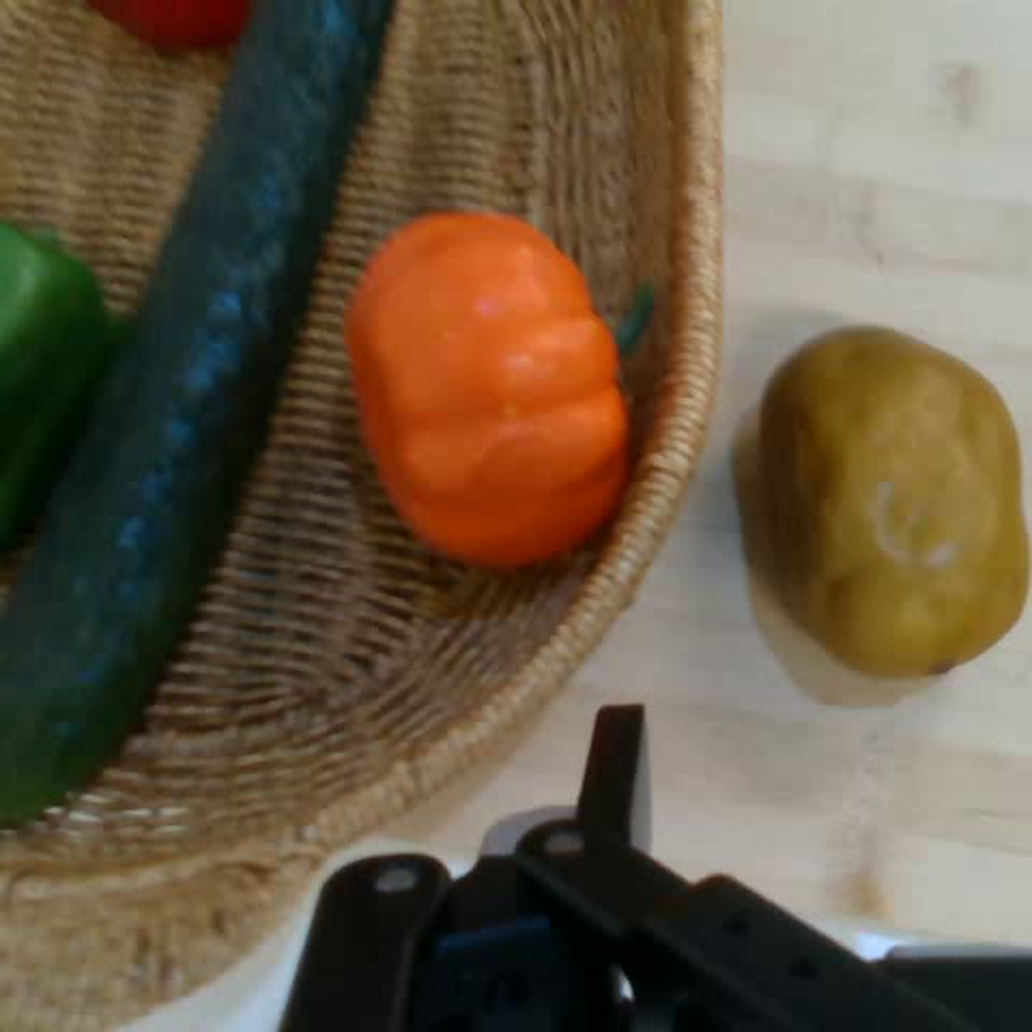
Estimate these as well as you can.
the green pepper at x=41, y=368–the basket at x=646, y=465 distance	0.142 metres
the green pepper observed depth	0.301 metres
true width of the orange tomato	0.061 metres
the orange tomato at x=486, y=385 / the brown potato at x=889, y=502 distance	0.098 metres
